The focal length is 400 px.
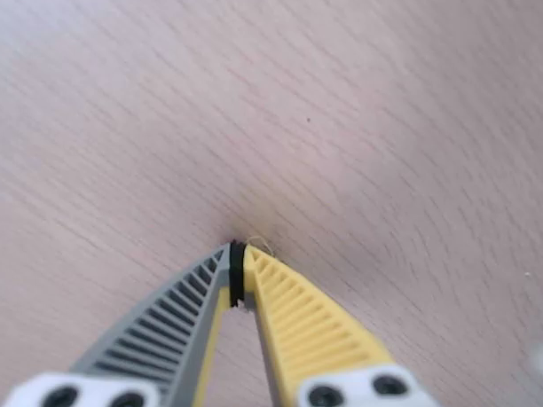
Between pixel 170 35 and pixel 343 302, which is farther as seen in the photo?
pixel 343 302

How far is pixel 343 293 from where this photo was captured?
0.13 metres

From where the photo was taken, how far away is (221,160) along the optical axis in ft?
0.34

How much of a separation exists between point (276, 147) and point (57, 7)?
0.06 meters

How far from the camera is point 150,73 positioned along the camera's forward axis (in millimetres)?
90

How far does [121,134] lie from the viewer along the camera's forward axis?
0.10 metres

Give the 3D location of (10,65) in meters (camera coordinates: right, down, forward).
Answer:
(-0.058, -0.030, 0.087)

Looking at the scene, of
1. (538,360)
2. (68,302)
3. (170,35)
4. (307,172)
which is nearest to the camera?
(170,35)

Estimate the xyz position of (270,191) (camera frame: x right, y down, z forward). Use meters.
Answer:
(0.000, -0.003, 0.109)

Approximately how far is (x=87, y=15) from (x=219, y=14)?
0.03 m

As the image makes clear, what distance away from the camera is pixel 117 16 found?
0.272ft

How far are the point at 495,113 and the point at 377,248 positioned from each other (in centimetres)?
4.8

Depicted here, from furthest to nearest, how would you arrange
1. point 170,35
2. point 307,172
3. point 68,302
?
point 68,302 > point 307,172 > point 170,35

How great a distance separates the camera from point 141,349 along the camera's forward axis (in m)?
0.08

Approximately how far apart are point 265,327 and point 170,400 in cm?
2.9

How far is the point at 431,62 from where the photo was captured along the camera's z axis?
9.2 cm

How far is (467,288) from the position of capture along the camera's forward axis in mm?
135

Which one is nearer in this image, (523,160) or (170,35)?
(170,35)

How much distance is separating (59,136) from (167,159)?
1.03 inches

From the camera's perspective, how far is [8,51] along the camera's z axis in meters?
0.09

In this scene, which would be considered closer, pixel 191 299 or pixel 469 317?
pixel 191 299

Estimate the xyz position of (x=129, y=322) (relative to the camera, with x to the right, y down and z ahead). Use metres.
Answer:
(-0.030, 0.025, 0.086)

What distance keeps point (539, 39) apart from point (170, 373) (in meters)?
0.11
